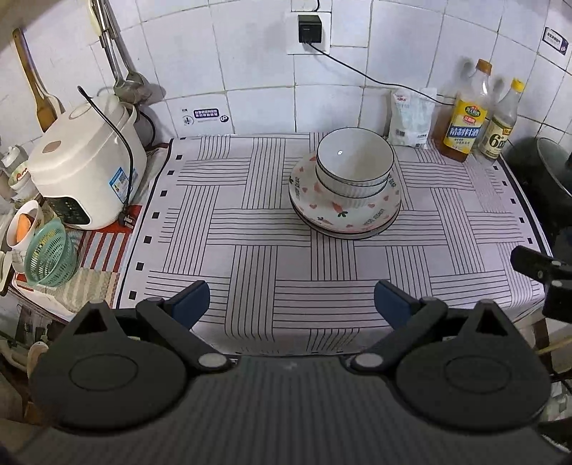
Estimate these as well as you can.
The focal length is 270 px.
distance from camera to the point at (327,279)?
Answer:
40 centimeters.
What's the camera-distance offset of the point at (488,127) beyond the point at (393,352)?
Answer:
41 centimeters.
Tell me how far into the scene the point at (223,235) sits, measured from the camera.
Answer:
45 centimeters.
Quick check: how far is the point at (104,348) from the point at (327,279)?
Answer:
37 centimeters.
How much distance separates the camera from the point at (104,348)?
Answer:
6 centimeters.
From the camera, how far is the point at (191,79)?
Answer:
48 centimeters.
